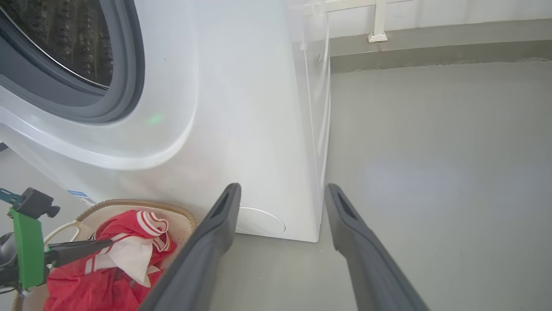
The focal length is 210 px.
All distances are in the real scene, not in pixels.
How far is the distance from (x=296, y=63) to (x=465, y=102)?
0.682m

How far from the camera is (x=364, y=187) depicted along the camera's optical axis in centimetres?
46.1

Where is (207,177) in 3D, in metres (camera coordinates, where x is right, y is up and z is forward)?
(-0.095, -0.031, 0.288)

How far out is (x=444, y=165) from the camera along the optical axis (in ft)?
1.495

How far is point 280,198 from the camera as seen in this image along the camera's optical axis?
0.930ft

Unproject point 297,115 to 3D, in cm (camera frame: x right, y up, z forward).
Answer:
(1.8, 3.4, 18.3)

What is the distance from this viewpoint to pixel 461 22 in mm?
809

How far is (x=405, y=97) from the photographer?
65.4cm

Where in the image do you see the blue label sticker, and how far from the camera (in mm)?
(79,196), 463 mm

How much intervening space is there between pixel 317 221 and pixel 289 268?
0.104 m

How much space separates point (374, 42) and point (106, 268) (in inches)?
41.59

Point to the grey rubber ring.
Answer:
(130, 73)

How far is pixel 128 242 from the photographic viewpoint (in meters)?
0.369

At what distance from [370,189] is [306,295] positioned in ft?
0.811

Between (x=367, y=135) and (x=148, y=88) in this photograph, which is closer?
(x=148, y=88)

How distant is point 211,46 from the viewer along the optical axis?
6.14 inches

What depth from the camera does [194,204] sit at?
361mm

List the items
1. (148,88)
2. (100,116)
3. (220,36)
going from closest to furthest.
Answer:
1. (220,36)
2. (148,88)
3. (100,116)

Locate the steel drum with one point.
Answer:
[65, 39]

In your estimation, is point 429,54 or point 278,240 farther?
point 429,54
